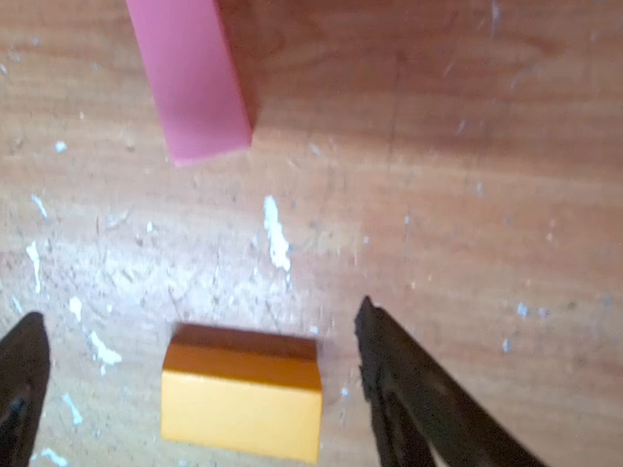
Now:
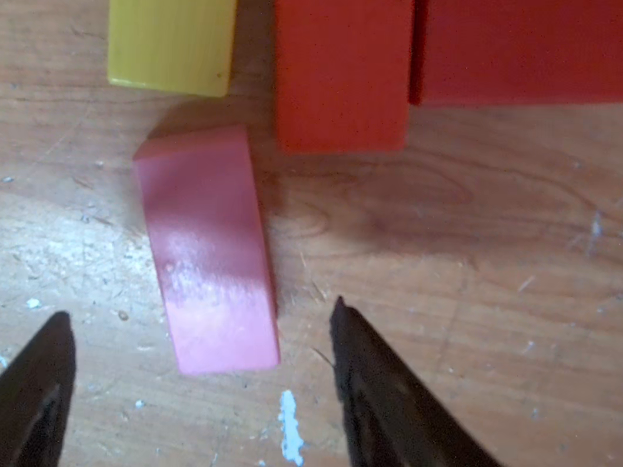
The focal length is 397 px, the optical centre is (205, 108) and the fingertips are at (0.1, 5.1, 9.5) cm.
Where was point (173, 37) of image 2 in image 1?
out of view
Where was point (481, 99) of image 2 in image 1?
out of view
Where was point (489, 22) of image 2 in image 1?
out of view
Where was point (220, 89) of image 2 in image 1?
out of view
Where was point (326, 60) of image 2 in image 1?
out of view
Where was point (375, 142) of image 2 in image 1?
out of view
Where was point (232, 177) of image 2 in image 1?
out of view
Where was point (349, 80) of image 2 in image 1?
out of view
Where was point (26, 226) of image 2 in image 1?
[51, 79]
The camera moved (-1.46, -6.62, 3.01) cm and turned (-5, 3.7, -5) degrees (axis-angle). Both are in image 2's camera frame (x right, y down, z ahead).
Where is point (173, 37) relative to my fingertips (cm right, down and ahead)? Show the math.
Match in image 1: out of view, so can't triangulate
Depth ≈ 9.6 cm
Right of the camera = (x - centre x) * depth / focal length = (173 - 205) * 9.6 / 397 = -0.8 cm
Down from the camera = (y - centre y) * depth / focal length = (37 - 108) * 9.6 / 397 = -1.7 cm
Offset = (right, down, depth) - fingertips = (-0.8, -1.7, 9.6) - (0.1, 5.1, 9.5) = (-0.9, -6.8, 0.1) cm
Between the fingers? no
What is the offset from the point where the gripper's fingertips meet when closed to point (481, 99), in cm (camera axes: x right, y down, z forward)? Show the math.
Match in image 1: out of view, so can't triangulate
Depth ≈ 9.1 cm
Right of the camera = (x - centre x) * depth / focal length = (481 - 205) * 9.1 / 397 = 6.3 cm
Down from the camera = (y - centre y) * depth / focal length = (99 - 108) * 9.1 / 397 = -0.2 cm
Offset = (right, down, depth) - fingertips = (6.3, -0.2, 9.1) - (0.1, 5.1, 9.5) = (6.2, -5.3, -0.4) cm
Between the fingers? no
